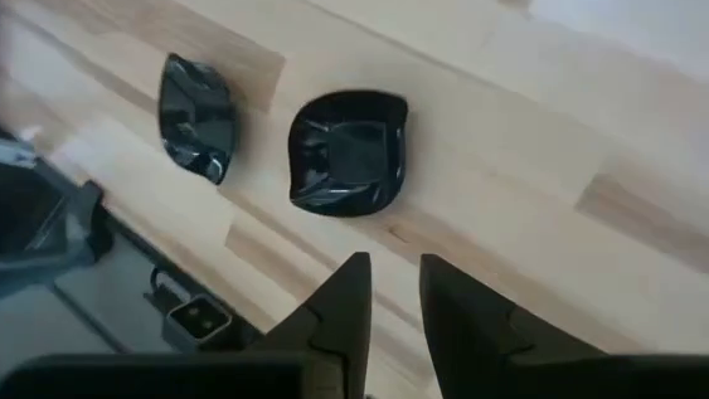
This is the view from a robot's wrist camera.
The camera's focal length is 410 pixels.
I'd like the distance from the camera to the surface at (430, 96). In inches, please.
Roughly 10.8 in.
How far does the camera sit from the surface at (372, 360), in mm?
Roughly 344 mm.
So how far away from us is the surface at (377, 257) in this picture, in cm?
Roughly 32.1 cm.
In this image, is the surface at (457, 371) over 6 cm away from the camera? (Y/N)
Y.
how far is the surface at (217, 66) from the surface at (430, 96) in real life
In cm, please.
Roughly 19.4 cm.
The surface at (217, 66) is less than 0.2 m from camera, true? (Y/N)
N.
